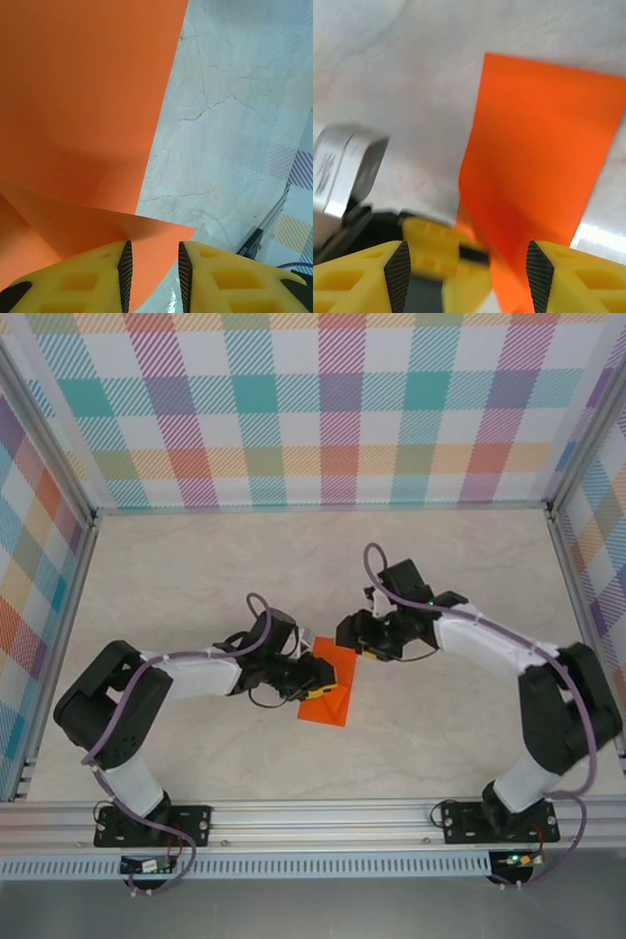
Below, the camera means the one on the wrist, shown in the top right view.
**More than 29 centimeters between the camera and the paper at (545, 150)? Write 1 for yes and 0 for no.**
0

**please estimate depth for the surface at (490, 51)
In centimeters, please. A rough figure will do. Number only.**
17

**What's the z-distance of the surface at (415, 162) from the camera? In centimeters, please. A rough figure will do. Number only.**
25

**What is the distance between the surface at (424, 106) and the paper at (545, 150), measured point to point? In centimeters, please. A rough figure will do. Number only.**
12

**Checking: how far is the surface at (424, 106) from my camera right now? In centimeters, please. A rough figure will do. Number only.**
23

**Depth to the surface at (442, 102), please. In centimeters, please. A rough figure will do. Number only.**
21

